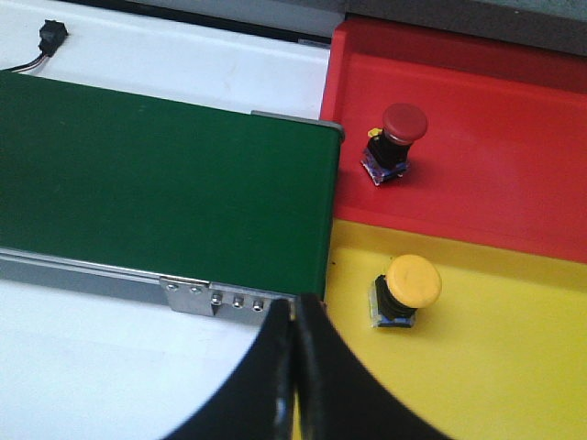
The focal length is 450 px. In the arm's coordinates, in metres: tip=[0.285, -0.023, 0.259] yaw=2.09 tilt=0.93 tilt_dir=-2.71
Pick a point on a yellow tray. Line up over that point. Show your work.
Yellow tray: at (514, 367)
Where the gripper would land: below the picture
Error right in the picture ≈ 0.193 m
Error up in the picture ≈ 0.051 m
Picture right, in the arm's axes = (cos(yaw), sin(yaw)) = (cos(2.09), sin(2.09)) = (-0.496, 0.868)
Picture up, in the arm's axes = (-sin(yaw), cos(yaw)) = (-0.868, -0.496)
Move = error right × picture right + error up × picture up = 0.193 × (-0.496, 0.868) + 0.051 × (-0.868, -0.496) = (-0.140, 0.142) m
Target = tip + move = (0.285, -0.023) + (-0.140, 0.142) = (0.145, 0.119) m
Length of the move = √((-0.140)² + 0.142²) = 0.199 m
Lined up before the move (within 0.02 m)? 0.199 ≥ 0.02, so no
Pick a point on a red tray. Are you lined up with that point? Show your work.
Red tray: at (514, 174)
Where the gripper would land: below the picture
Error right in the picture ≈ 0.241 m
Error up in the picture ≈ 0.234 m
Picture right, in the arm's axes = (cos(yaw), sin(yaw)) = (cos(2.09), sin(2.09)) = (-0.496, 0.868)
Picture up, in the arm's axes = (-sin(yaw), cos(yaw)) = (-0.868, -0.496)
Move = error right × picture right + error up × picture up = 0.241 × (-0.496, 0.868) + 0.234 × (-0.868, -0.496) = (-0.323, 0.093) m
Target = tip + move = (0.285, -0.023) + (-0.323, 0.093) = (-0.038, 0.070) m
Length of the move = √((-0.323)² + 0.093²) = 0.336 m
Lined up (within 0.02 m)? 0.336 ≥ 0.02, so no
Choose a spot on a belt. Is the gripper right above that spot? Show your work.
Belt: at (166, 174)
Where the gripper would land: below the picture
Error right in the picture ≈ -0.080 m
Error up in the picture ≈ 0.172 m
Picture right, in the arm's axes = (cos(yaw), sin(yaw)) = (cos(2.09), sin(2.09)) = (-0.496, 0.868)
Picture up, in the arm's axes = (-sin(yaw), cos(yaw)) = (-0.868, -0.496)
Move = error right × picture right + error up × picture up = -0.080 × (-0.496, 0.868) + 0.172 × (-0.868, -0.496) = (-0.110, -0.155) m
Target = tip + move = (0.285, -0.023) + (-0.110, -0.155) = (0.175, -0.178) m
Length of the move = √((-0.110)² + (-0.155)²) = 0.190 m
Lined up (within 0.02 m)? 0.190 ≥ 0.02, so no
